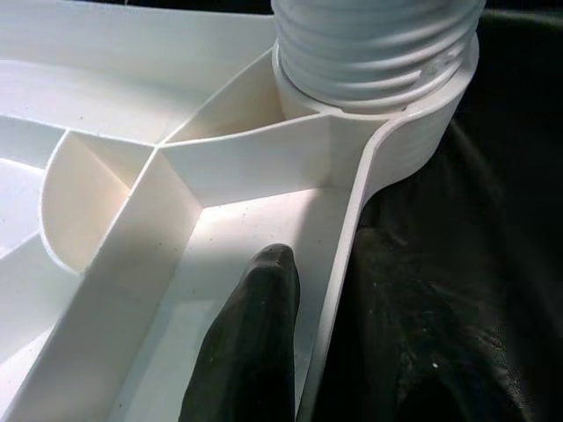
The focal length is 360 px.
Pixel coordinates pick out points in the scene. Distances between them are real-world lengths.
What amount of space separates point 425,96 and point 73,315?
0.367 ft

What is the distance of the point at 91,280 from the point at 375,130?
9.1cm

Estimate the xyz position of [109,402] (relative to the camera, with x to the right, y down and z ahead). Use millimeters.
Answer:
(-55, 60, 112)

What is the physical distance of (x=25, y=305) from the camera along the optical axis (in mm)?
123

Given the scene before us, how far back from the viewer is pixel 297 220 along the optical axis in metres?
0.134

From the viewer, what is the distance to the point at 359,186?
0.294ft

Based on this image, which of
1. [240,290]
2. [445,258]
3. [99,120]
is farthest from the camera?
[99,120]

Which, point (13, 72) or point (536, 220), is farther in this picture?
point (13, 72)

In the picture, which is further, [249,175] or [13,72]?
[13,72]

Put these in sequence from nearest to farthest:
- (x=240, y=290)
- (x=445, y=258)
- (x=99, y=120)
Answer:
(x=240, y=290) < (x=445, y=258) < (x=99, y=120)

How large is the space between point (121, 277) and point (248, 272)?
0.057m

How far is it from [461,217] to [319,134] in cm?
5.6

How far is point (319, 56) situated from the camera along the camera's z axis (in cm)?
8.7

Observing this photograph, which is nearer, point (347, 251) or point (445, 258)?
point (347, 251)

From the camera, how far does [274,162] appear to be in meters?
0.127

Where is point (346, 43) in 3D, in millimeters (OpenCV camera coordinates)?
(14, -38, 81)

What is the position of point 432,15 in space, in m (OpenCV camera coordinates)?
(0.030, -0.040, 0.074)

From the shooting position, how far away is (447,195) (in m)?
0.125

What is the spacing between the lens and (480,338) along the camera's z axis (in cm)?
10.1

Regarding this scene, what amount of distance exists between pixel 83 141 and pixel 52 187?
2.3 cm

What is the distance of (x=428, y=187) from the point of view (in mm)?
127

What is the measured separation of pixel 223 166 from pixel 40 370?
3.12 inches

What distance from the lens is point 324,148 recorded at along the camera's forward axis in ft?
0.386
